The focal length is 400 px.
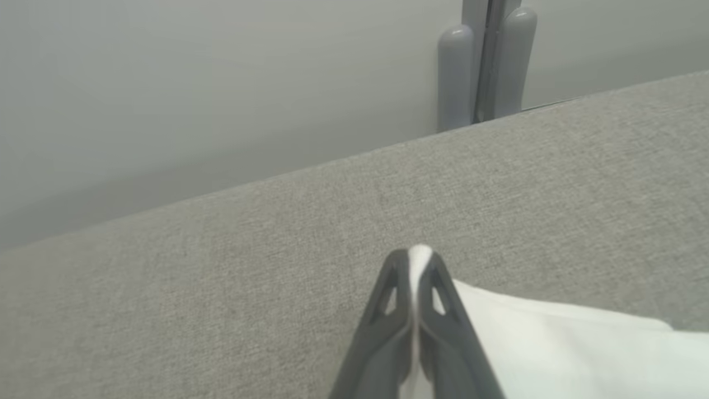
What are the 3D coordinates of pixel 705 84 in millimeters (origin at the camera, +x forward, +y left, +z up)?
(186, -180, 61)

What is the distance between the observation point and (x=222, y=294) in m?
0.153

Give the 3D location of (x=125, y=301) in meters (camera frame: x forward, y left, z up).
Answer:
(0.158, 0.082, -0.038)

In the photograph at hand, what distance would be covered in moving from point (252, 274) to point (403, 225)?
0.059 m

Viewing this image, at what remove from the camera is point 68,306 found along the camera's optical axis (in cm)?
16.1

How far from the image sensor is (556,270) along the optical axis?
0.135m

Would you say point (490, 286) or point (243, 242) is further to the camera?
point (243, 242)

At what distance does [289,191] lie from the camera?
7.11 inches

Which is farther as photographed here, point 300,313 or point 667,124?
point 667,124

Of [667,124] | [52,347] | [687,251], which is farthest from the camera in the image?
[667,124]

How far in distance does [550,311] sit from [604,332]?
0.018m

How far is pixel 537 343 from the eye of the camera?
12.1 centimetres

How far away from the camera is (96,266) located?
17.1cm

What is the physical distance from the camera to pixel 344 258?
15.3cm

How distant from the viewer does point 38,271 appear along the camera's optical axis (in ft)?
0.574

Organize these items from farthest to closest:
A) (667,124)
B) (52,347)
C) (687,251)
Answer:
(667,124)
(52,347)
(687,251)

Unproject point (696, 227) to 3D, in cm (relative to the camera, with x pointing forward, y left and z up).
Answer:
(13.5, -13.0, -1.0)

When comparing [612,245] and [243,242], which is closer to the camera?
[612,245]

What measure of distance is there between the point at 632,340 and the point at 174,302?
0.519ft

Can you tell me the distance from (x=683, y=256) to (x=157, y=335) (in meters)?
0.190

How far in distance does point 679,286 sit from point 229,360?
0.513ft

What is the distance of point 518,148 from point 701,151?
0.082 m

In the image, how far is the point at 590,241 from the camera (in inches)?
5.49
